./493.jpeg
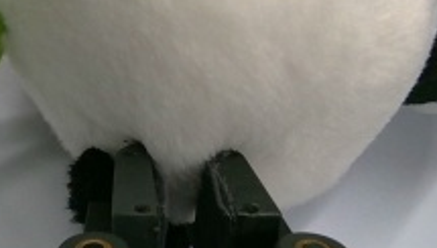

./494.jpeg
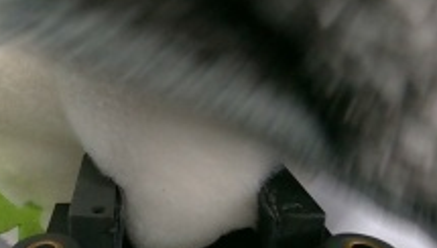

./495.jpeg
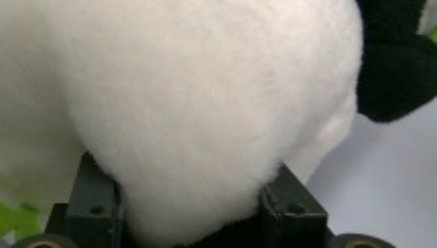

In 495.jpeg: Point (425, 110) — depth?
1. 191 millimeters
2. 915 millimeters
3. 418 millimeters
3. 418 millimeters
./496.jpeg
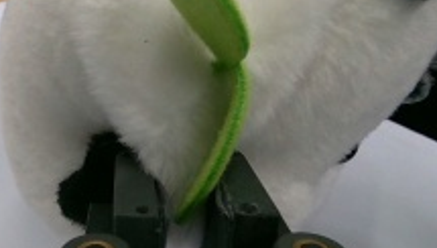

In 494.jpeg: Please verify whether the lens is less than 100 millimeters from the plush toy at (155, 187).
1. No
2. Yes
2. Yes
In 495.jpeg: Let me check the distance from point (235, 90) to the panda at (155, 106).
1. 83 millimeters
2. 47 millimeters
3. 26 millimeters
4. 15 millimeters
4. 15 millimeters
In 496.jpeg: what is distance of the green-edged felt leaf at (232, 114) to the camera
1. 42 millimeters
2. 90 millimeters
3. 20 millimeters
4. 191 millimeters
2. 90 millimeters
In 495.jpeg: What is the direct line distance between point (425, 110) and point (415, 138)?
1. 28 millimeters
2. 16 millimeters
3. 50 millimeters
3. 50 millimeters
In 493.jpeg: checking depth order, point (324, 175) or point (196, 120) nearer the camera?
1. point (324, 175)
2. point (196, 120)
2. point (196, 120)
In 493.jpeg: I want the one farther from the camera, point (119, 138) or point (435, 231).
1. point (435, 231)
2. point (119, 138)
1. point (435, 231)
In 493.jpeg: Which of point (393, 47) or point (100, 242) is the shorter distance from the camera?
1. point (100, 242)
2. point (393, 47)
1. point (100, 242)
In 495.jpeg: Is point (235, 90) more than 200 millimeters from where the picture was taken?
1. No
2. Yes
1. No
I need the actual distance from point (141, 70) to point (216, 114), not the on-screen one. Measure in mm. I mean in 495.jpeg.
16 millimeters
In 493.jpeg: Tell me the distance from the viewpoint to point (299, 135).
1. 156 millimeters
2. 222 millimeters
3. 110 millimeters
3. 110 millimeters
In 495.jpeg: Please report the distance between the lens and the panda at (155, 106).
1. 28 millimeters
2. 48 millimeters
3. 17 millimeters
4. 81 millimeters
4. 81 millimeters
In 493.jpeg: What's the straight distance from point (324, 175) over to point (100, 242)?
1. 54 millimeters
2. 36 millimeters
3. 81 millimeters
3. 81 millimeters
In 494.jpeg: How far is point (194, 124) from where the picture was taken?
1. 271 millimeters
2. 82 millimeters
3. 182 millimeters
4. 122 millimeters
2. 82 millimeters
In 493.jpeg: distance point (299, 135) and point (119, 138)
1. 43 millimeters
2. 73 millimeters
1. 43 millimeters
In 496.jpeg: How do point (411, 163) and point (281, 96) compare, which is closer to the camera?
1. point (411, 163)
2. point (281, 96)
2. point (281, 96)
